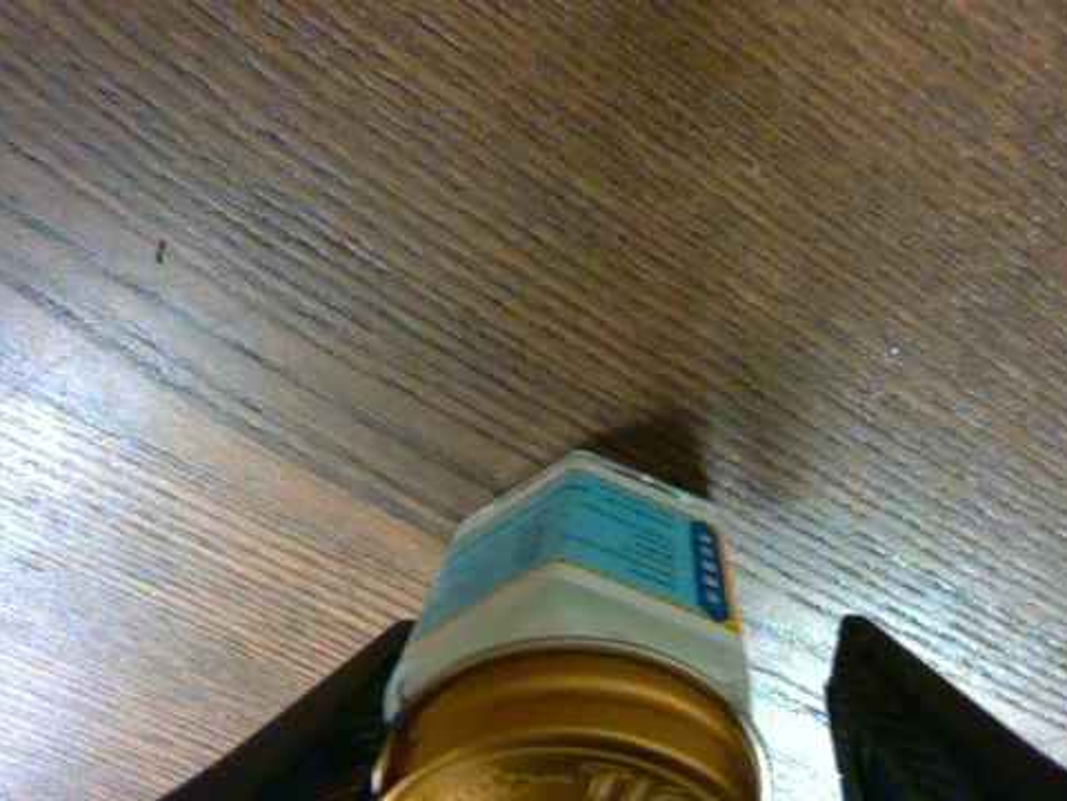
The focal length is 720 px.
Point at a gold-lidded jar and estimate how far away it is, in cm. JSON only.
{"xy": [559, 724], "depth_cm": 6.0}
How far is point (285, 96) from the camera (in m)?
0.091
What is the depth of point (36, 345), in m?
0.104
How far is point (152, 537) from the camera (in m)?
0.114
